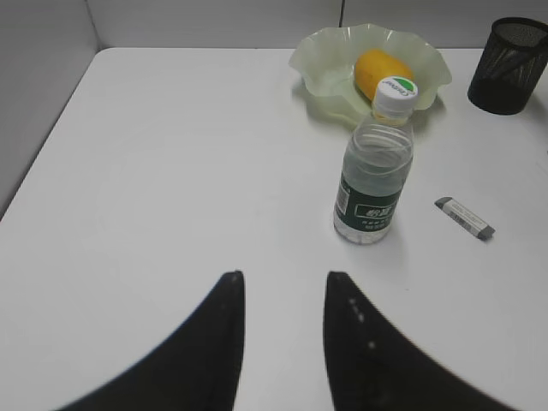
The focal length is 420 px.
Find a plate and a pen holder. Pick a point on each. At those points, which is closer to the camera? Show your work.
Plate: pixel (321, 59), depth ≈ 61.0 cm
Pen holder: pixel (508, 67), depth ≈ 52.3 cm
Comparison: 52.3 < 61.0
Closer to the camera: pen holder
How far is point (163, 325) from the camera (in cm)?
35.7
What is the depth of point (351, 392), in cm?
8.5
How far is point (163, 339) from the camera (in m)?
0.349
